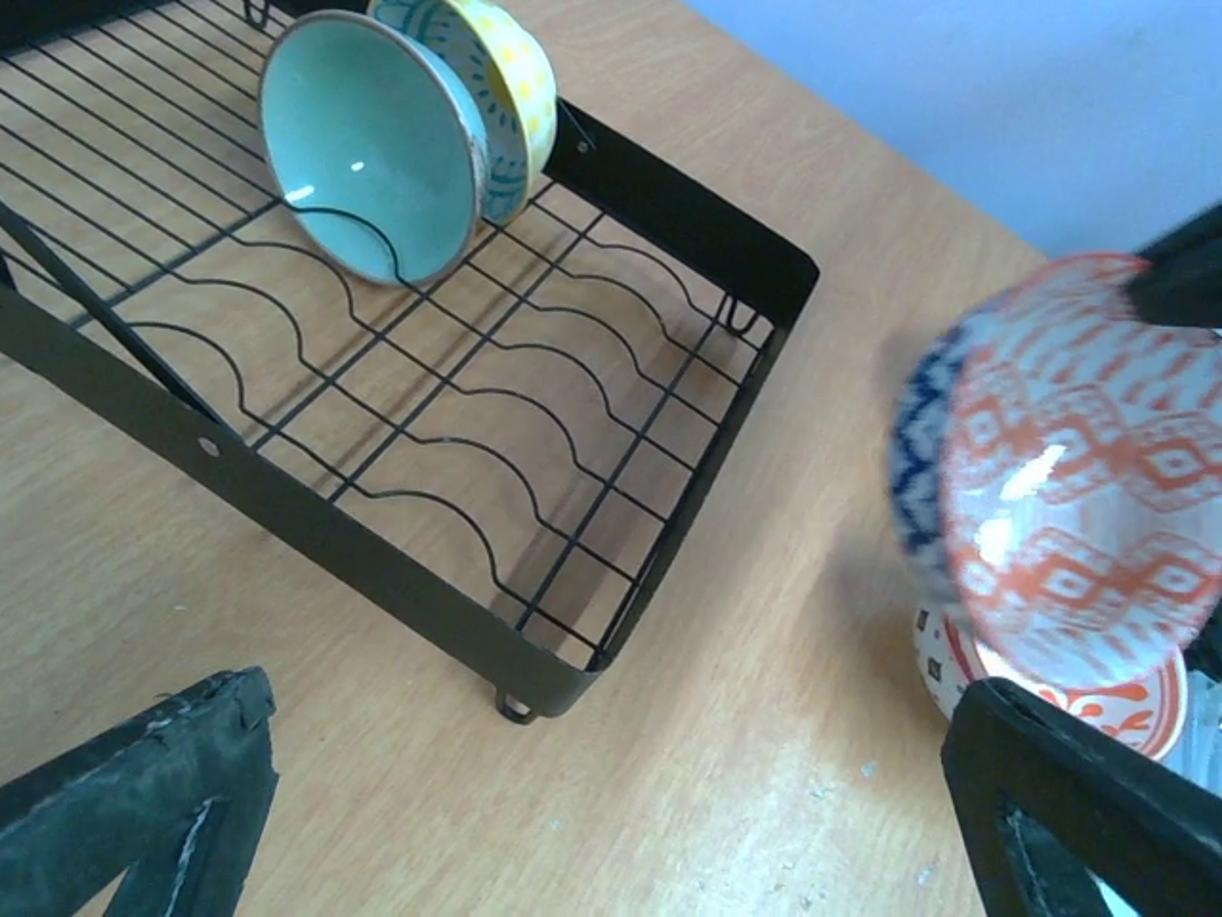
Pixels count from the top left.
Query: I'm wondering whether the bowl at column 375, row 138 is less wide than 20 cm. Return JSON.
Result: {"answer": true}
Query: What is the distance between the bowl at column 375, row 138 and the rack at column 489, row 444, measured point to point, in cm? Round it. Return JSON.
Result: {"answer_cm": 16}
